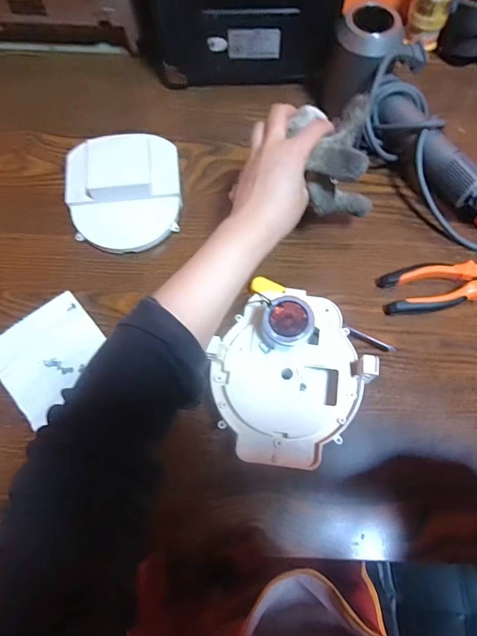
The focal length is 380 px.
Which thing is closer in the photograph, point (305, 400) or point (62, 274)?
point (305, 400)

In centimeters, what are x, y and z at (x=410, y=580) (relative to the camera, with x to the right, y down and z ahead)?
(26.2, 40.0, 51.5)

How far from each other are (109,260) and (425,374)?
36.1 centimetres

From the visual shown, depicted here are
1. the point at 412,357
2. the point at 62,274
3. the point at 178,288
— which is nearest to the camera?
the point at 178,288

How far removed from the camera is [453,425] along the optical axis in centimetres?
35.1

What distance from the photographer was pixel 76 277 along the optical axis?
434mm

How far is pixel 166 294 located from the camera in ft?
0.923

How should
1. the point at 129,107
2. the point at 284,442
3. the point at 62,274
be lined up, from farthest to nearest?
the point at 129,107
the point at 62,274
the point at 284,442

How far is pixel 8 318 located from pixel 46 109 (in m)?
0.290

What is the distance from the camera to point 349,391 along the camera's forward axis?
1.115 ft

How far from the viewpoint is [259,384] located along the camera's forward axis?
1.123 feet

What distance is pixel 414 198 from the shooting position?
46.3 cm

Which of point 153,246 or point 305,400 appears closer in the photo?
point 305,400

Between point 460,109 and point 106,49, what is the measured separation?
0.505m

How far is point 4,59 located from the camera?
0.562 m

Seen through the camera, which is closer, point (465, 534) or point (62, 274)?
point (465, 534)

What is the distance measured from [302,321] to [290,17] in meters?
0.361

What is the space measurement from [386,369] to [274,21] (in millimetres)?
410

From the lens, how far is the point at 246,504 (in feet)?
1.099

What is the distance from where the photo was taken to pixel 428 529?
314 mm

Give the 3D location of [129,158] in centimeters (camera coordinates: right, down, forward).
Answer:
(-11.7, -17.0, 44.8)

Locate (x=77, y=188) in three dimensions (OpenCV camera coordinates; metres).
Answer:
(-0.173, -0.137, 0.446)

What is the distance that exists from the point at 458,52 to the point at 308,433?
563mm
